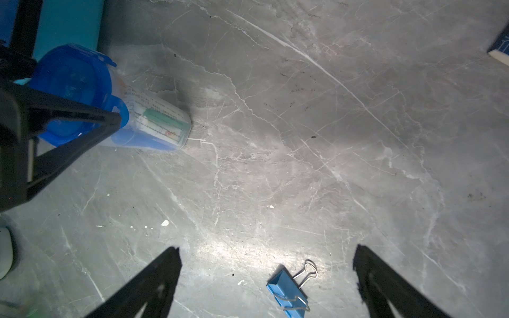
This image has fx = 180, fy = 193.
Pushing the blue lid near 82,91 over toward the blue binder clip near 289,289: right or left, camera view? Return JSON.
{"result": "right"}
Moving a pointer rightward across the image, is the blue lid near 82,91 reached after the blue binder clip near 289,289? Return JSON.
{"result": "no"}
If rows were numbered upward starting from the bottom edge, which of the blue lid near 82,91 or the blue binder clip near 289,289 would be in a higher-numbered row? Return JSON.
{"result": "the blue lid"}
